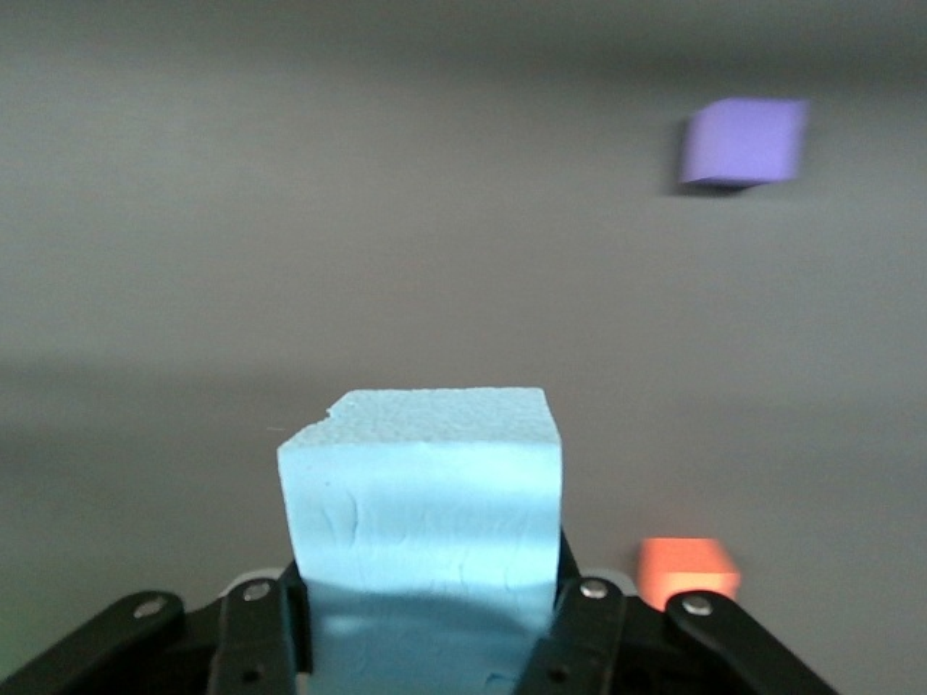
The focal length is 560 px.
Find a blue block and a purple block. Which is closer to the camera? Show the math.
Blue block: at (423, 485), depth ≈ 11.7 cm
Purple block: at (743, 142), depth ≈ 44.2 cm
Comparison: 11.7 < 44.2
Closer to the camera: blue block
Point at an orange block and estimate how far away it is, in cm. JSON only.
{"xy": [687, 568], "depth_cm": 53.2}
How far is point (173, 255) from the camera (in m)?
0.546
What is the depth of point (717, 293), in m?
0.524
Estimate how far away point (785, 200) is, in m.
0.504
